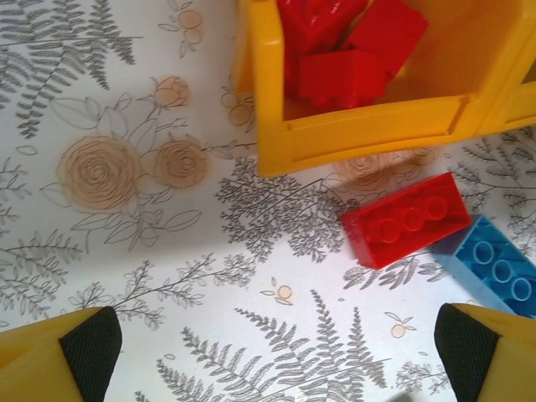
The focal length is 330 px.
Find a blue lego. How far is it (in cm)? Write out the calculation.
Location: (482, 260)
Endpoints: (471, 293), (516, 248)
Span in pixels = sqrt((516 - 471)**2 + (293 - 248)**2) = 64 px
Physical span ~ 3.6 cm
Depth = focal length * physical span / span in pixels = 330 * 3.6 / 64 = 18.6 cm
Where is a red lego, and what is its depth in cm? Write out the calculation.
Location: (394, 226)
Endpoints: (352, 245), (461, 199)
Span in pixels = sqrt((461 - 352)**2 + (245 - 199)**2) = 118 px
Physical span ~ 6.6 cm
Depth = focal length * physical span / span in pixels = 330 * 6.6 / 118 = 18.5 cm
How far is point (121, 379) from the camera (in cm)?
16.2
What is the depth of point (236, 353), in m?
0.173
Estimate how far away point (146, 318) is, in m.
0.166
